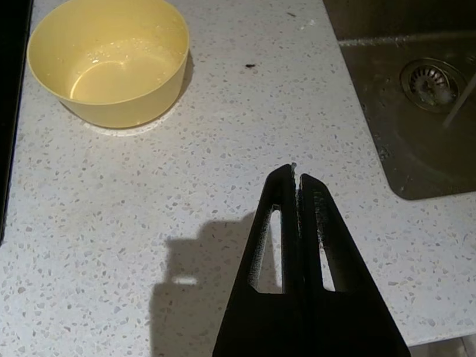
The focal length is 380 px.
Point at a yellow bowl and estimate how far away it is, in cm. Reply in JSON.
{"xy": [109, 56], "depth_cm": 34.8}
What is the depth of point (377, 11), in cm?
62.1
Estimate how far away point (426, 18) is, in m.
0.644
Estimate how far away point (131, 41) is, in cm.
34.6
